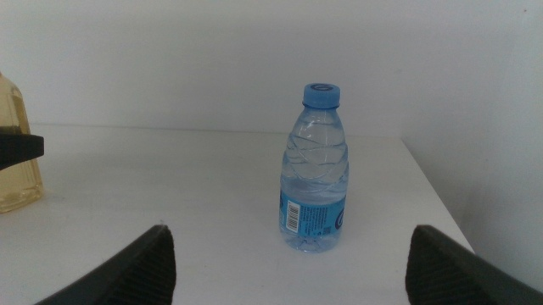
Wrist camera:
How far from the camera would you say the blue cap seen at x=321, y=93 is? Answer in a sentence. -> The estimated depth of the blue cap seen at x=321, y=93 from the camera is 32.6 cm.
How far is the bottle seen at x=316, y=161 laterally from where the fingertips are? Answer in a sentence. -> Measured sideways from the fingers, the position of the bottle seen at x=316, y=161 is 3.4 cm right.
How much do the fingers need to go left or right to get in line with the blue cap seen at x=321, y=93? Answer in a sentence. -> The side offset from the fingertips to the blue cap seen at x=321, y=93 works out to 3.6 cm right.
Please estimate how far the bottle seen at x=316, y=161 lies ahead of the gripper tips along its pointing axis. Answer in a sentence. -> In the gripper's forward direction, the gap from the tips to the bottle seen at x=316, y=161 measures 22.2 cm.
